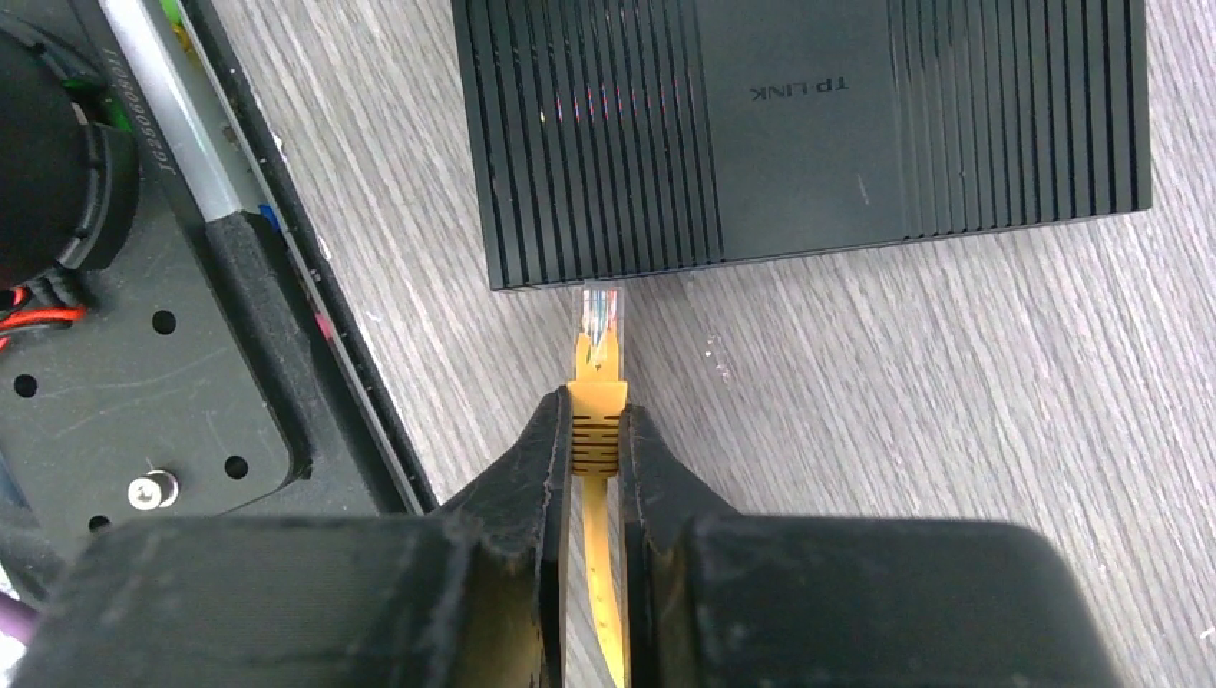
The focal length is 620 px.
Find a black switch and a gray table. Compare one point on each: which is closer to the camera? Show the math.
Black switch: at (803, 129), depth ≈ 12.8 cm
Gray table: at (934, 373), depth ≈ 15.8 cm
Depths: 12.8 < 15.8
Answer: black switch
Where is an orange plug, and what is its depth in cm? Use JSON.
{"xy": [598, 409], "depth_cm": 13.2}
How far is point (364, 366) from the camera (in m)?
0.169
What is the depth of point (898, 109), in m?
0.127
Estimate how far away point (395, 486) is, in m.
0.170
